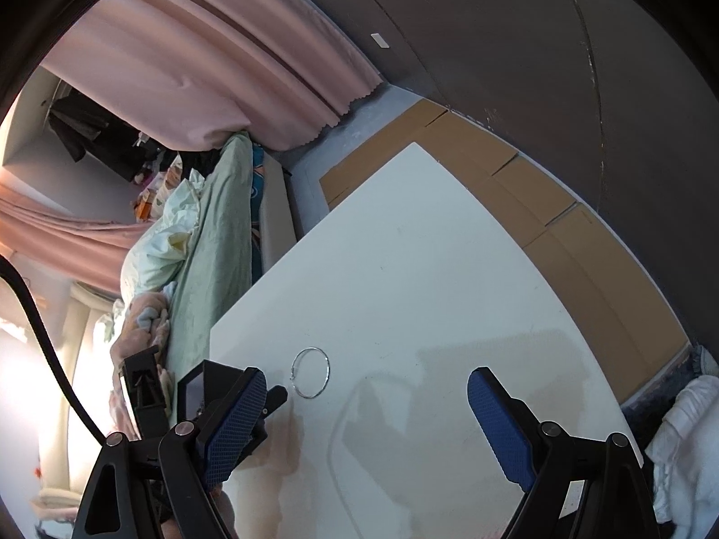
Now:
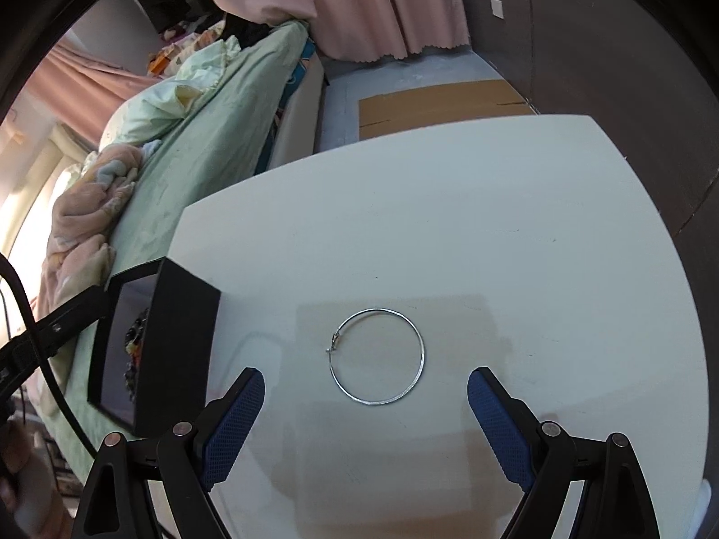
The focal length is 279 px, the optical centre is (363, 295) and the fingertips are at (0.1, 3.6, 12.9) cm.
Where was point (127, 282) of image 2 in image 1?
[187, 384]
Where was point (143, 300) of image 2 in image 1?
[201, 393]
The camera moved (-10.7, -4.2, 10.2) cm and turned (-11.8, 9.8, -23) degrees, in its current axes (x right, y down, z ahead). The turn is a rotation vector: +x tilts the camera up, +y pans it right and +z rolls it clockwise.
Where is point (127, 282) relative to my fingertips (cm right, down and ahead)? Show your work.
In image 1: (187, 384)
Lens distortion: too large to triangulate
Depth ≈ 17.5 cm
Right of the camera ≈ -20.4 cm
Down from the camera ≈ -1.1 cm
Offset = (right, down, depth) − fingertips = (-20.4, -1.1, 17.5) − (0.1, 3.6, 12.9) = (-20.5, -4.7, 4.6) cm
Is that point where the fingertips would close? no
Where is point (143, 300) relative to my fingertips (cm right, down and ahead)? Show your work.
In image 1: (201, 393)
Lens distortion: too large to triangulate
Depth ≈ 20.0 cm
Right of the camera ≈ -20.6 cm
Down from the camera ≈ 0.4 cm
Offset = (right, down, depth) − fingertips = (-20.6, 0.4, 20.0) − (0.1, 3.6, 12.9) = (-20.7, -3.2, 7.1) cm
Is that point where the fingertips would close? no
